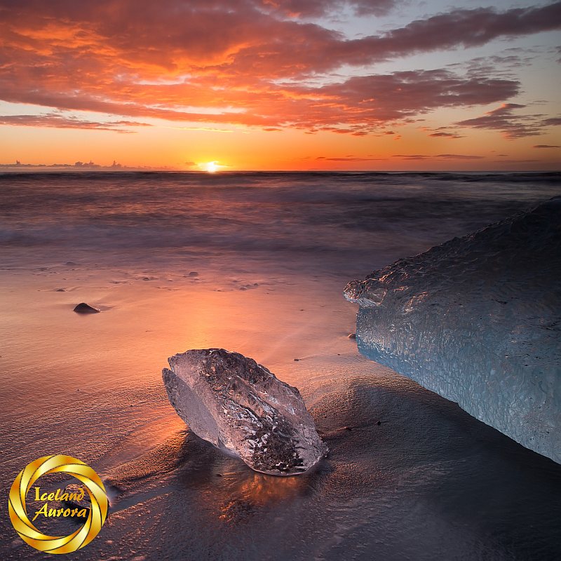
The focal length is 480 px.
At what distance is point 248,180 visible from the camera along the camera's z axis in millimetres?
43719

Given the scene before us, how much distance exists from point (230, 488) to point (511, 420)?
39.2 inches

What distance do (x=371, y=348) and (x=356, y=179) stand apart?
1713 inches

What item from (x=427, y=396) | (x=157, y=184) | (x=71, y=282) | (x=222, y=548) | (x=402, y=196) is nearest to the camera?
(x=222, y=548)

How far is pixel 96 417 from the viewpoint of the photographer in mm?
2150

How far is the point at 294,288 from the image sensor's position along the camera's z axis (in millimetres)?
5199

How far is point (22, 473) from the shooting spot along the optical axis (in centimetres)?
171

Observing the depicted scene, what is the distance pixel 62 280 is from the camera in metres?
5.36

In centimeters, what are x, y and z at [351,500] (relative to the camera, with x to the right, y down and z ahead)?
(24, 74, 162)

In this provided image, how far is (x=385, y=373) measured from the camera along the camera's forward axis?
2.69 meters

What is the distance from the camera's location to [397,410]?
88.8 inches

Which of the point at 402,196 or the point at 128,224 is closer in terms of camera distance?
the point at 128,224

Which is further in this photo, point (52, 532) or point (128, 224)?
point (128, 224)

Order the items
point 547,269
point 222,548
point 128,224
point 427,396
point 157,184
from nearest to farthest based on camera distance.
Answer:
point 222,548, point 547,269, point 427,396, point 128,224, point 157,184

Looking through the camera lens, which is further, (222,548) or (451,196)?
(451,196)

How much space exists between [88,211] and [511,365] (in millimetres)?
15608

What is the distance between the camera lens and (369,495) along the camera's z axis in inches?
64.9

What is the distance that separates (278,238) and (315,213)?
569 centimetres

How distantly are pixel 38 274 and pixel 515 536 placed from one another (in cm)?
564

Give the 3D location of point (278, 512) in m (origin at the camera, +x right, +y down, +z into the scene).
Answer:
(-0.01, 0.75, 1.55)

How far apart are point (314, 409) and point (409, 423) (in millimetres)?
434

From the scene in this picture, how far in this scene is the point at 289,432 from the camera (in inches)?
69.1

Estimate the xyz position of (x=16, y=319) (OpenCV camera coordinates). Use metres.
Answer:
(-2.01, 0.30, 3.63)
